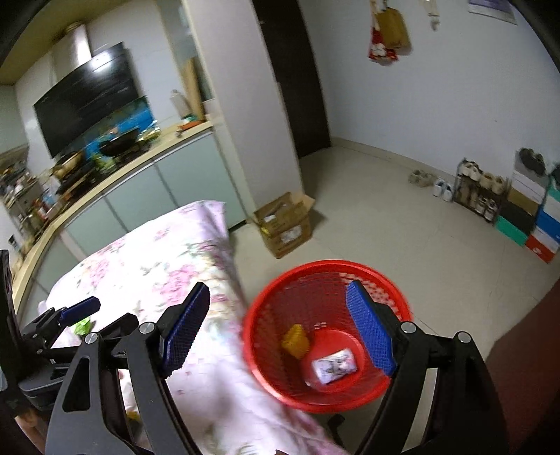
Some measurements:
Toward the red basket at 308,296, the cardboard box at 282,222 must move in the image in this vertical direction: down.
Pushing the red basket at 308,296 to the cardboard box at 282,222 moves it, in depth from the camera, farther
